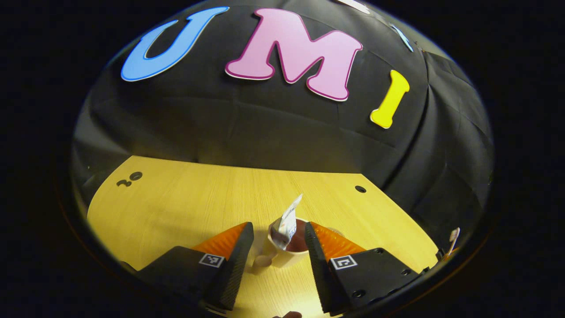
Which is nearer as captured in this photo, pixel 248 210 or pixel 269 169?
pixel 248 210

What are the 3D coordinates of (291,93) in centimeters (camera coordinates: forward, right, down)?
(34.4, 2.9, -21.3)

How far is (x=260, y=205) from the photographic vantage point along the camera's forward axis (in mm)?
342

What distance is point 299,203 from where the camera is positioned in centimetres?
38.1

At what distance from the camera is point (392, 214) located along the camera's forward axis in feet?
1.219

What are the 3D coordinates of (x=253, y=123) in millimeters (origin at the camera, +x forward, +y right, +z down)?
(386, -79, -126)

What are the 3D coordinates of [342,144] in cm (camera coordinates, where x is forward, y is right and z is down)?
(49.2, 22.9, -7.4)

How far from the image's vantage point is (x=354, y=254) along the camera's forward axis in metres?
0.067

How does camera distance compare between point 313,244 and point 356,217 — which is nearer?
point 313,244

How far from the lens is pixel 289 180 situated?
482mm

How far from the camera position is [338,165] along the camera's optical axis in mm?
570

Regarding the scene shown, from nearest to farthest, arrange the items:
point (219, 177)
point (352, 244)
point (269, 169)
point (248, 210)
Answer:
point (352, 244)
point (248, 210)
point (219, 177)
point (269, 169)

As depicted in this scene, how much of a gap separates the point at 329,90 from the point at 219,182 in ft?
1.457

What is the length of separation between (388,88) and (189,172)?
0.798 metres

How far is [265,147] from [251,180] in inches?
5.11

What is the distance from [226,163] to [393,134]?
0.749 metres

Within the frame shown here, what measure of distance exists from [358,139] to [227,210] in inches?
20.54

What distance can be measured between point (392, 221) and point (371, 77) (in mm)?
568

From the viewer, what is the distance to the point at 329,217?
1.114ft

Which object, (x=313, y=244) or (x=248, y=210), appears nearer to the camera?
(x=313, y=244)

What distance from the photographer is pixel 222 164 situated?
460 mm

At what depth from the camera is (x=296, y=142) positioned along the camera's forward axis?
0.452m

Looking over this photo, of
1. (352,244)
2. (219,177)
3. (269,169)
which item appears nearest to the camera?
(352,244)
